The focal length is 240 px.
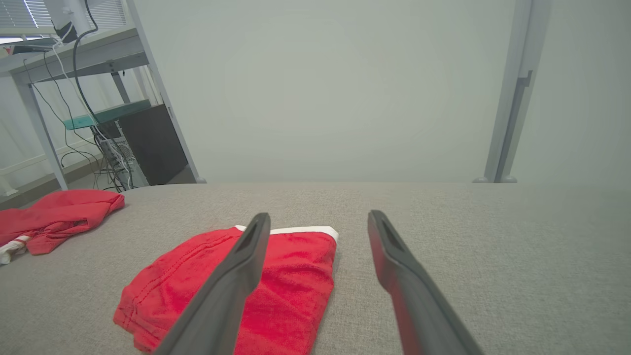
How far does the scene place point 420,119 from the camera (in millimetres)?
618

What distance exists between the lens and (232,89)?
0.710m

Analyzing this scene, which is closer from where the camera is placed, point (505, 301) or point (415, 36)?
point (505, 301)

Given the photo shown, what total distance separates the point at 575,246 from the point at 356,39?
0.563 metres

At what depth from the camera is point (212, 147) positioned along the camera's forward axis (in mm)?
837

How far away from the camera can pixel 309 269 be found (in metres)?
0.211

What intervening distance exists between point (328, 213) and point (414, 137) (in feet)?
1.406

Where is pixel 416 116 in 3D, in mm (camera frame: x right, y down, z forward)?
(258, -211, 617)

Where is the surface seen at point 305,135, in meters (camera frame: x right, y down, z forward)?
(-0.030, -0.188, 0.725)

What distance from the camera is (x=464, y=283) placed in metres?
0.217

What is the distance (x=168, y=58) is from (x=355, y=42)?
1.815 feet

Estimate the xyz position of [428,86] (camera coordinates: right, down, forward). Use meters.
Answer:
(0.271, -0.271, 0.576)

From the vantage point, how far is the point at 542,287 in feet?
0.663

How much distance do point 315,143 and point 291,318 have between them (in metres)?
0.604

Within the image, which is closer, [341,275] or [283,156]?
[341,275]

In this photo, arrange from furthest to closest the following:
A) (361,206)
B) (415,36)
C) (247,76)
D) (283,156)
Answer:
(283,156) → (247,76) → (415,36) → (361,206)

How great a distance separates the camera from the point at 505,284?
210mm

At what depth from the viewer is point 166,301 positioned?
17.8 centimetres

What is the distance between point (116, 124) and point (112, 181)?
1.118 feet

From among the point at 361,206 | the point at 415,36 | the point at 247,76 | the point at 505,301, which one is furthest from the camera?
the point at 247,76

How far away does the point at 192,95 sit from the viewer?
754 millimetres

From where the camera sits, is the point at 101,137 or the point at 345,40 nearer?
the point at 345,40

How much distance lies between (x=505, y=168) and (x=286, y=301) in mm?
699
